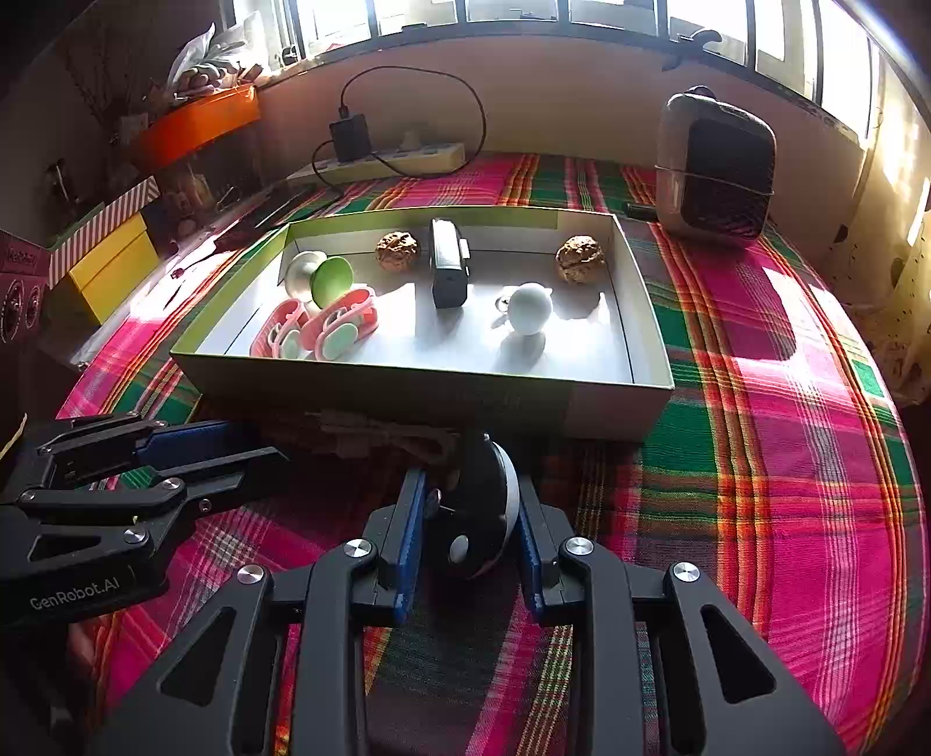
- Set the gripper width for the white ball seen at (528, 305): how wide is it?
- 21 millimeters
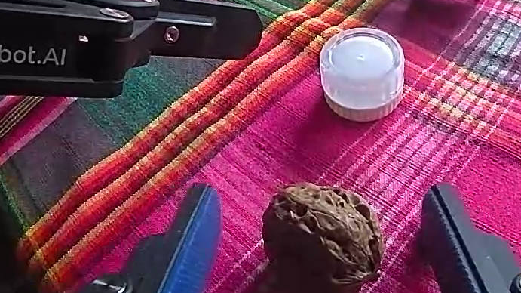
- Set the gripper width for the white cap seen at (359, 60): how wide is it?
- 26 millimeters
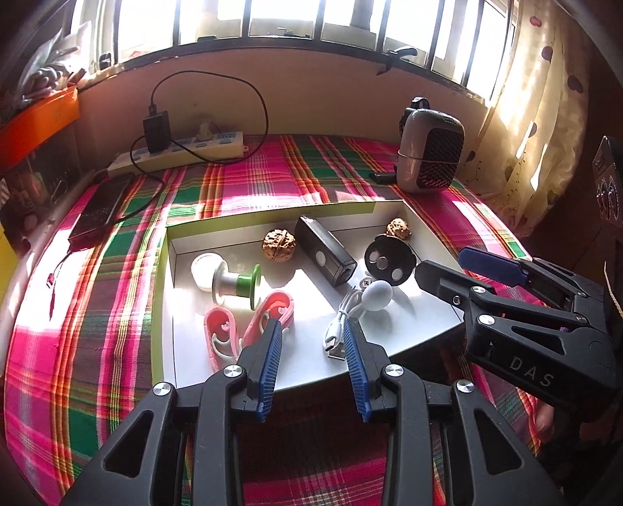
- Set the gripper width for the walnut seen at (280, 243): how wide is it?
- 27 millimeters
